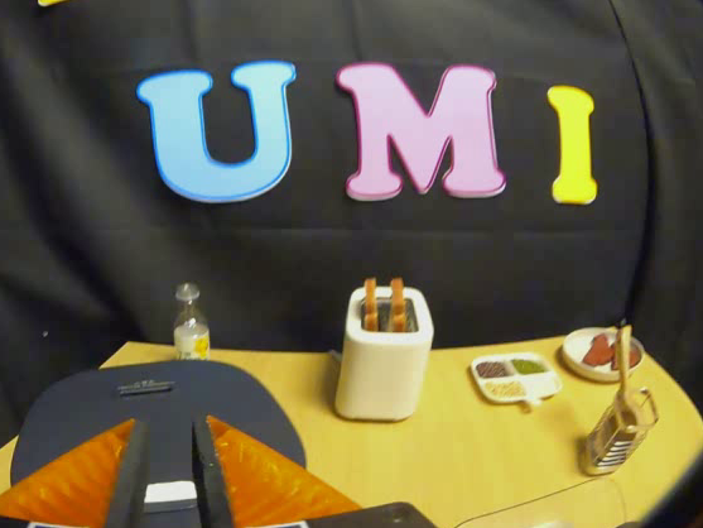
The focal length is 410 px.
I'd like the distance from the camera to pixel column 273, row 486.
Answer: Along the camera's viewing axis, pixel column 273, row 486 is 3.9 inches out.
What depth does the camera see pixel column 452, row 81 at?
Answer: Measured from the camera, pixel column 452, row 81 is 30.5 inches away.
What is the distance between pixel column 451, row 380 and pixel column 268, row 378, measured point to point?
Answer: The segment joining pixel column 451, row 380 and pixel column 268, row 378 has a length of 13.5 inches.
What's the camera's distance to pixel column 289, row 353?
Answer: The scene depth at pixel column 289, row 353 is 35.5 inches.
